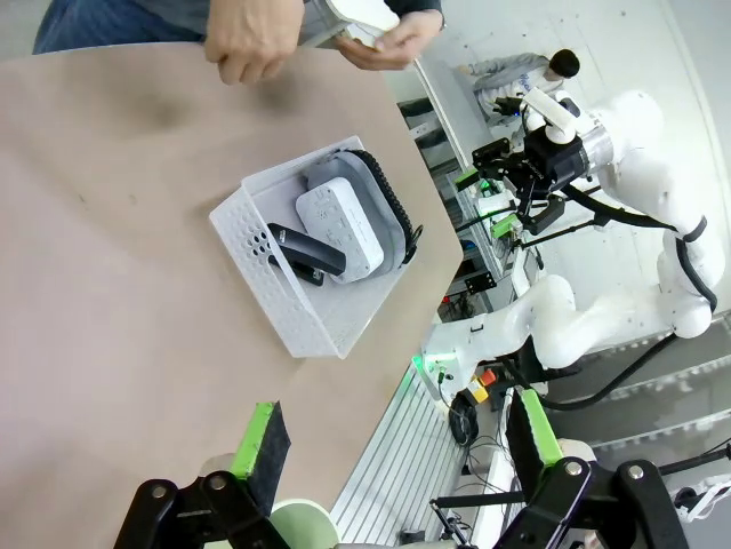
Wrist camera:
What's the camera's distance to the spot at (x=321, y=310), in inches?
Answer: ~21.6 in
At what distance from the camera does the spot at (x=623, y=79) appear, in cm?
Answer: ~256.8 cm
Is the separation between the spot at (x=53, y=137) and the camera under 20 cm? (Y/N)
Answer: N
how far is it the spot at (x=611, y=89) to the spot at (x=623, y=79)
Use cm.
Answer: ~14.0 cm
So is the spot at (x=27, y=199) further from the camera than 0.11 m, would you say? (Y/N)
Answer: Y
